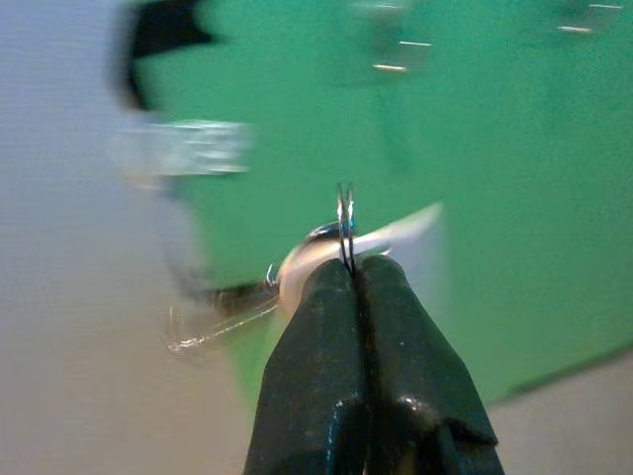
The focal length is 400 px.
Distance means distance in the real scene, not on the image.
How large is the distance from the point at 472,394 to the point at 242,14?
125 millimetres

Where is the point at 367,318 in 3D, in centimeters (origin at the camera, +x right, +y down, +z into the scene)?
(0.8, 1.4, 7.0)

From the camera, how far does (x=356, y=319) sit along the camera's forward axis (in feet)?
0.231

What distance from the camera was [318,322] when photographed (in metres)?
0.068

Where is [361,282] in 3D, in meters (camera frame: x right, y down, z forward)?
(0.008, 0.009, 0.081)

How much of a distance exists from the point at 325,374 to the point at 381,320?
1.5cm

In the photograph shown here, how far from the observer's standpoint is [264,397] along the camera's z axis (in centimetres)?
6.1

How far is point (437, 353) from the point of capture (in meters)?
0.062

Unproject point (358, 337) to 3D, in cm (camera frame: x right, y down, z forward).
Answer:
(0.6, 1.7, 6.7)

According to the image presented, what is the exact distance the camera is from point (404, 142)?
163 millimetres

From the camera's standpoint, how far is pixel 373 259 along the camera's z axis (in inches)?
3.91

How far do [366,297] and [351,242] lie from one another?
0.066m

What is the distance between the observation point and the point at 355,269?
0.097m

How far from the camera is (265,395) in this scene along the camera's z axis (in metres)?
0.061

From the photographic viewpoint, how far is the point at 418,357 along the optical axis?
0.061 m
